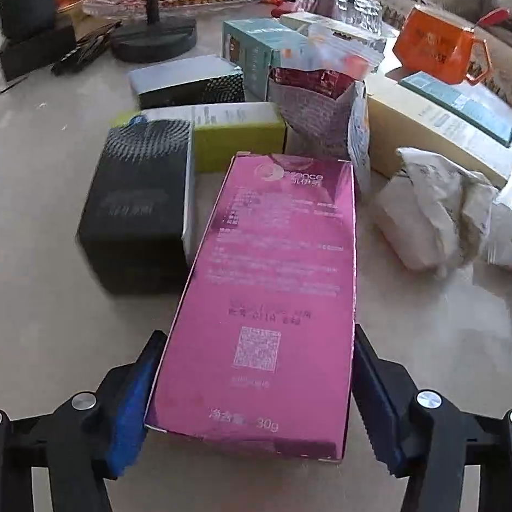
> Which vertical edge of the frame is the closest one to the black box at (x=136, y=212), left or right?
left
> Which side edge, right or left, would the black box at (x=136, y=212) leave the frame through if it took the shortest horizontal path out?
left
